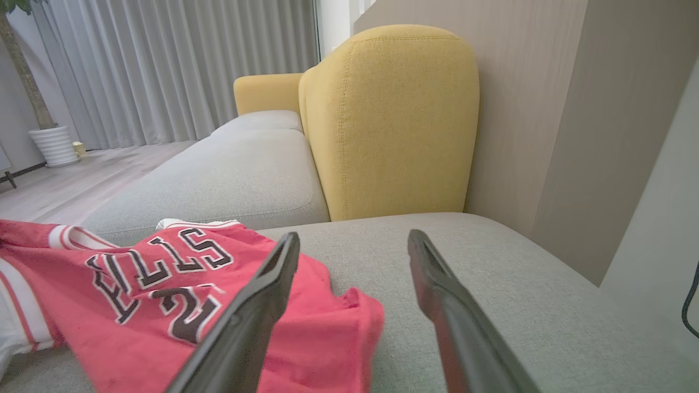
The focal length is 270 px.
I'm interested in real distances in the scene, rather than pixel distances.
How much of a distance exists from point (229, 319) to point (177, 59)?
13.120ft

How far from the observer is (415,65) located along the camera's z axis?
0.47m

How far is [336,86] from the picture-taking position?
49.1 cm

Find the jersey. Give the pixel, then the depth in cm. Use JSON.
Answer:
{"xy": [180, 284], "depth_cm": 24.9}

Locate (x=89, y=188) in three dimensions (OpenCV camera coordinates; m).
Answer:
(-1.875, -0.217, 1.871)

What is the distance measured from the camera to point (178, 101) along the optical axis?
10.469 ft

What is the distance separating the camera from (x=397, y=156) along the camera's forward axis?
52.2 cm

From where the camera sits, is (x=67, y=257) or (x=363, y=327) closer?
(x=363, y=327)

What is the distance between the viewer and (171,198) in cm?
61.1

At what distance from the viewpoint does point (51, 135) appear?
2451 millimetres

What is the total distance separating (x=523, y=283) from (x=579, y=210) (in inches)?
11.44

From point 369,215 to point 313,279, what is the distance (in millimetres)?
327

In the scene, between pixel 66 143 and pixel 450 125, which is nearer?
pixel 450 125

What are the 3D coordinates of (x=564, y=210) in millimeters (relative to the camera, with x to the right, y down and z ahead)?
(377, -13, 464)

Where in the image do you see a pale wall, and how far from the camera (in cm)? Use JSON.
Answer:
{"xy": [573, 109], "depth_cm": 38.5}

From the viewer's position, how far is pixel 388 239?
386 mm

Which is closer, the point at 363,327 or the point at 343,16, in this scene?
the point at 363,327

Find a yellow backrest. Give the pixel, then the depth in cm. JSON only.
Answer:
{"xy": [387, 120], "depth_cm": 49.0}

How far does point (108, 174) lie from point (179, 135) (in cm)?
138.3

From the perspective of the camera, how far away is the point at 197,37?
2.97m
